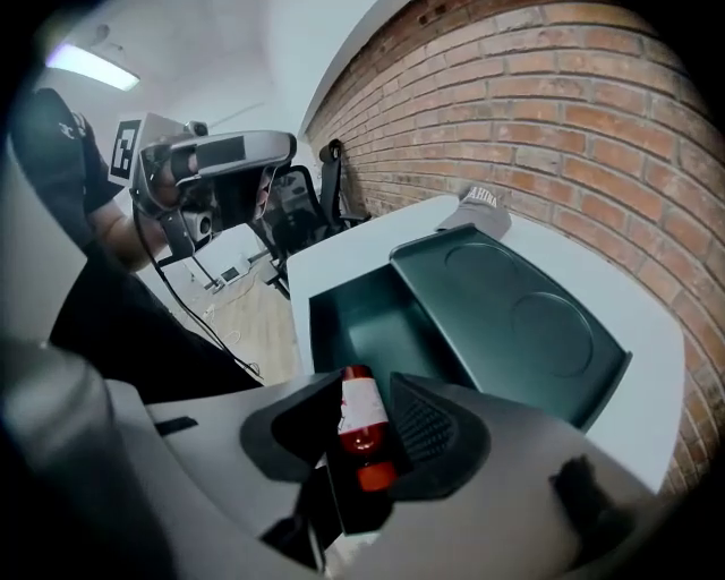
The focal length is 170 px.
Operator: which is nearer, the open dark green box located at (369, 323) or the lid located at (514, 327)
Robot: The lid.
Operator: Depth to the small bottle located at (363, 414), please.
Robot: About 126 mm.
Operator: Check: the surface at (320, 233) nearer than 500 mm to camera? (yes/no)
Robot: No.
